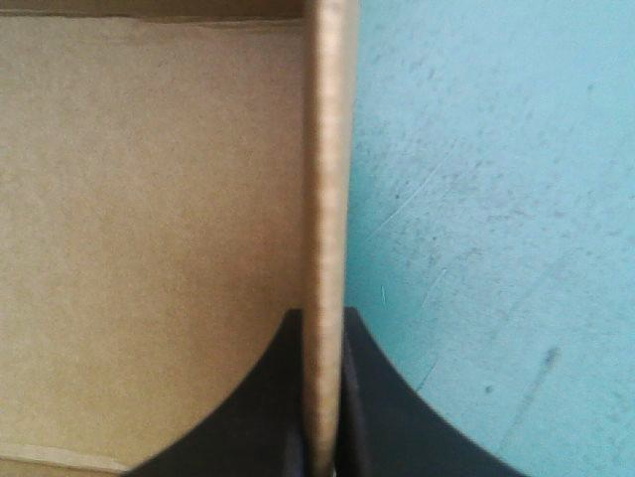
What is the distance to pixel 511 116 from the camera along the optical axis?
0.27 m

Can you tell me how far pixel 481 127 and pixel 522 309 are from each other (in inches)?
4.04

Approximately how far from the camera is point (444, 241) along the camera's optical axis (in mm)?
276

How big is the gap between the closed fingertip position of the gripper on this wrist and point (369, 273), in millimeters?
161

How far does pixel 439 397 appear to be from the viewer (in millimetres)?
274

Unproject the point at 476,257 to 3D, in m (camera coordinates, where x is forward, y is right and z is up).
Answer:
(0.274, 0.089, -0.024)

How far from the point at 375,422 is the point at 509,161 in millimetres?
230

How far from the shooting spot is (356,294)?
0.28m

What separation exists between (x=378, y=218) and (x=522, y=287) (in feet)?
0.28

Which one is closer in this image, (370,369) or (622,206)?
(370,369)

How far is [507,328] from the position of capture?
27.1cm

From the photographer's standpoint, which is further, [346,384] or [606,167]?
[606,167]

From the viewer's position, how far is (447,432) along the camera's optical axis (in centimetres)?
7.2

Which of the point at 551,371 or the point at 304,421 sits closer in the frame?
the point at 304,421

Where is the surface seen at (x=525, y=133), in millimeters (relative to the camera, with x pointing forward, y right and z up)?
(272, 115, 45)

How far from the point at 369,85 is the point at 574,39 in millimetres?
113

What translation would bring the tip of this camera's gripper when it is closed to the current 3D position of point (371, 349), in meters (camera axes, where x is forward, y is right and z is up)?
(-0.024, 0.010, 0.005)

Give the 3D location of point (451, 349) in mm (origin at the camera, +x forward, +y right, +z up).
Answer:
(274, 76, -75)

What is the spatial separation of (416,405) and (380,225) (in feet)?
0.67

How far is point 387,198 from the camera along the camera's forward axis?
279 millimetres

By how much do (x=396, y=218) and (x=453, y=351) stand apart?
80 millimetres

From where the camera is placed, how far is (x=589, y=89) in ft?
0.88

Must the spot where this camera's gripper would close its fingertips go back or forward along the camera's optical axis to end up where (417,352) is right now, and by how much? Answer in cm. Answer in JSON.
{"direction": "forward", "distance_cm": 15.4}

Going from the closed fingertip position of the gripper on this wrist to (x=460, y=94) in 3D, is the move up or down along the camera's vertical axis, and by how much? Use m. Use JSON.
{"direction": "up", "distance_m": 0.099}

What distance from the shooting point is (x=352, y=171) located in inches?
11.08
